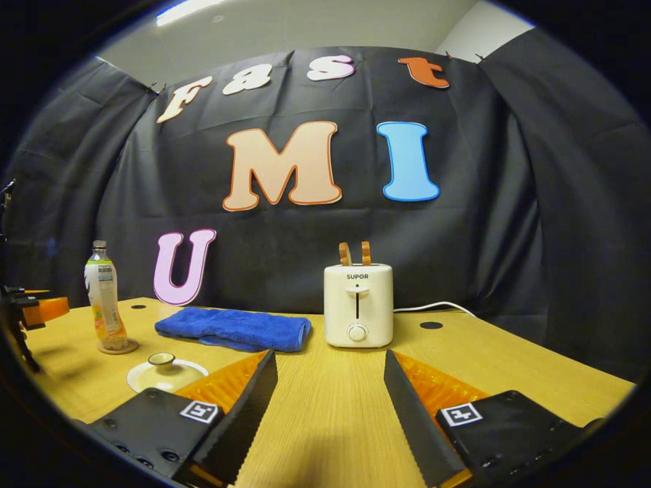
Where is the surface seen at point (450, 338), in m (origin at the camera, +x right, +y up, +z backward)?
(0.251, -0.215, -0.383)

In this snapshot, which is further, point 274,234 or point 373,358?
point 274,234

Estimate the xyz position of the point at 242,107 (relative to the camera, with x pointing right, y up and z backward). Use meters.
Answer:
(-0.322, 0.592, -0.705)

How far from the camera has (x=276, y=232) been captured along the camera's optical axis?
2.243 feet

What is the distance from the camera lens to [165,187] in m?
0.769

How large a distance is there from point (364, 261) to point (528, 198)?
556mm

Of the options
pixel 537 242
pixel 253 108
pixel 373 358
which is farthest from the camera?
pixel 253 108

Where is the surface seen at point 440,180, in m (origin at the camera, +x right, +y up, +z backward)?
(0.331, 0.213, -0.593)

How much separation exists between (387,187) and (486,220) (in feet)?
1.023

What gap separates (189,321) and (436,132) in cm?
90.6

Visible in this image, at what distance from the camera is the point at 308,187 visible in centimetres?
65.8

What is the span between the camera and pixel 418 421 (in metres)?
0.063

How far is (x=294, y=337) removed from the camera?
386 millimetres

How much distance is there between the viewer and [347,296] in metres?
0.388

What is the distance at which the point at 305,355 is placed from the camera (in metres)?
0.367

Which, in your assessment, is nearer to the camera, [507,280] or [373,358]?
[373,358]

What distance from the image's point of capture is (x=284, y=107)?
2.231 ft

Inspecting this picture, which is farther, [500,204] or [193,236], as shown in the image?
[193,236]

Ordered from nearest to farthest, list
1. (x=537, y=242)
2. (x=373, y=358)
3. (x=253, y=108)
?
(x=373, y=358), (x=537, y=242), (x=253, y=108)

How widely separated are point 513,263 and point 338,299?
1.737 feet

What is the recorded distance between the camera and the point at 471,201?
563 millimetres

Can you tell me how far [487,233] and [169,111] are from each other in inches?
57.17

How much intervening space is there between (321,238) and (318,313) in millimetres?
254
